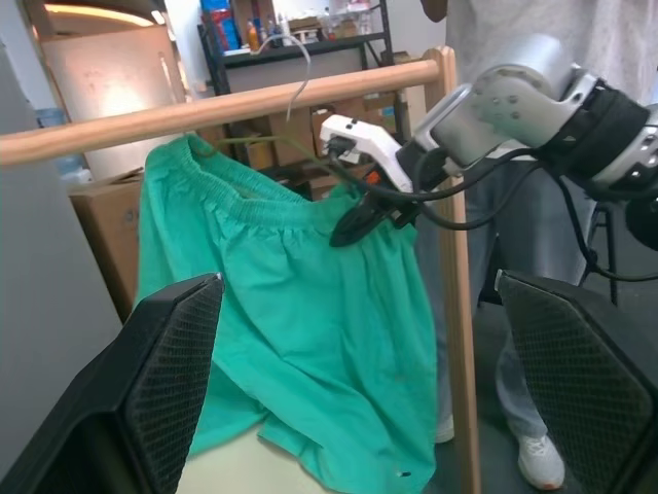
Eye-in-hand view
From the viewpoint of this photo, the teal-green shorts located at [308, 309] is 0.415m away.
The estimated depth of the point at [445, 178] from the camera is 0.371m.
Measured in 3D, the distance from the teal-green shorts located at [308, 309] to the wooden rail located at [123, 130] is 0.236m.
